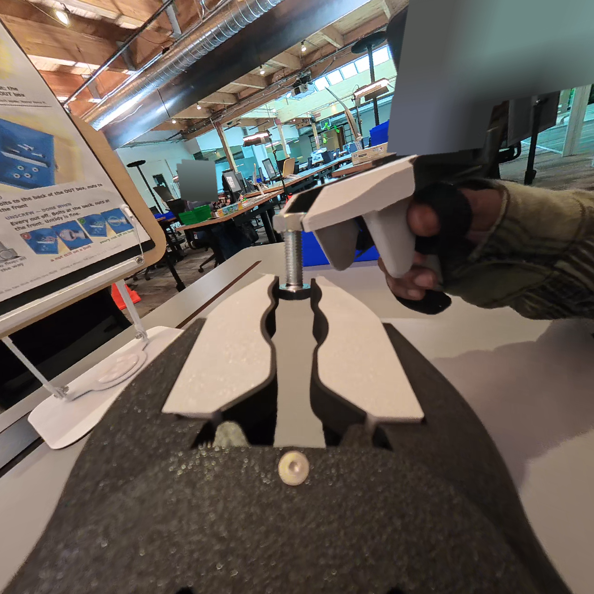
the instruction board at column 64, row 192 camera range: 34 cm
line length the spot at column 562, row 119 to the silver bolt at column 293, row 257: 650 cm
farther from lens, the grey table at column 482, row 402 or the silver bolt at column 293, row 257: The grey table
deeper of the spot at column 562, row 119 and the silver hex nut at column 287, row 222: The spot at column 562, row 119
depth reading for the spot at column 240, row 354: 8 cm
